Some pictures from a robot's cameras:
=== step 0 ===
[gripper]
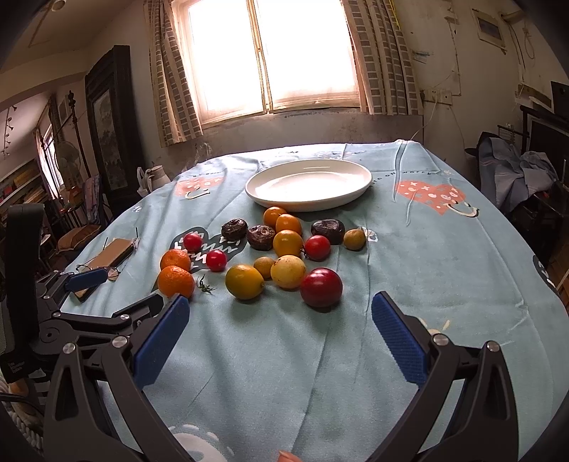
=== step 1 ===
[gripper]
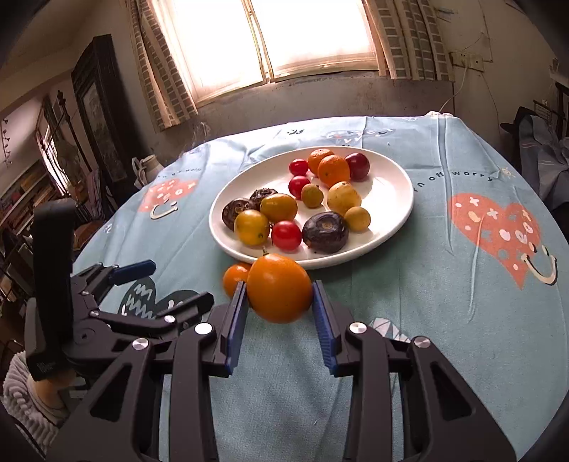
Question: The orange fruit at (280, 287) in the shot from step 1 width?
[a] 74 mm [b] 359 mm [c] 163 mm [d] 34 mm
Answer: [d]

